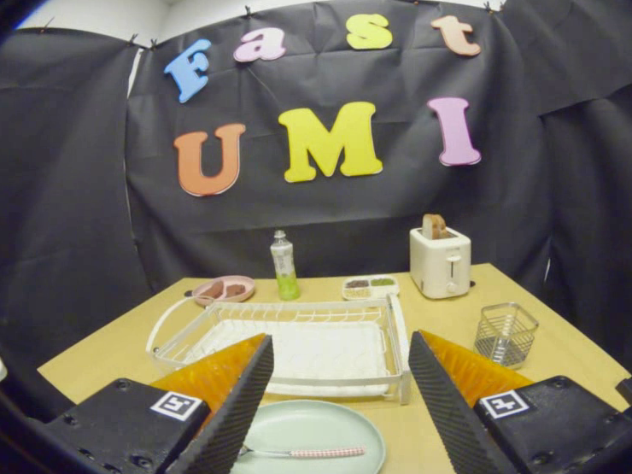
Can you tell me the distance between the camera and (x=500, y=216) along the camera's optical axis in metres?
0.870

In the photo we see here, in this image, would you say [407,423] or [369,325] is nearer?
[407,423]

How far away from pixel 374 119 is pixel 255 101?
1.527 ft

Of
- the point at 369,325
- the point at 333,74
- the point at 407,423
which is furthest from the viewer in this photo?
the point at 333,74

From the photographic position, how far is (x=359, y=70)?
0.851m

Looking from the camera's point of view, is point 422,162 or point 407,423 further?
point 422,162

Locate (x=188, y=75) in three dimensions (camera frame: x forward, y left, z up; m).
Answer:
(0.937, 0.612, 0.828)

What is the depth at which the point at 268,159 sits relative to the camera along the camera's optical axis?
0.960 m

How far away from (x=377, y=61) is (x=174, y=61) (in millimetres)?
972

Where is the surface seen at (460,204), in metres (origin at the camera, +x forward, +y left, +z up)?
(0.889, -0.519, 0.133)

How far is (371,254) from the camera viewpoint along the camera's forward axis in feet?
3.162

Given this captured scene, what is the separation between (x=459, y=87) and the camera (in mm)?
796

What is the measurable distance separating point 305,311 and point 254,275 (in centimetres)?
44.2

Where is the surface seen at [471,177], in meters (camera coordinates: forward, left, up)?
(0.865, -0.563, 0.250)

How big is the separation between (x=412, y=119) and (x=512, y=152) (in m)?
0.418

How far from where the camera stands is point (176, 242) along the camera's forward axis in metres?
1.050

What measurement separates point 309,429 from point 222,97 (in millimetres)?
1209

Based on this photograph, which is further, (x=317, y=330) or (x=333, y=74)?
(x=333, y=74)

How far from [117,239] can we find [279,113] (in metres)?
0.887

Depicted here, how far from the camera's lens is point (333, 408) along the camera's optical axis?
0.964 ft

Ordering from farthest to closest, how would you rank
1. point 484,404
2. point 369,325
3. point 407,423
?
point 369,325 → point 407,423 → point 484,404

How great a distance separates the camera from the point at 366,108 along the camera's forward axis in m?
0.880

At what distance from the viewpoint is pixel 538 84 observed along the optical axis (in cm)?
63.3
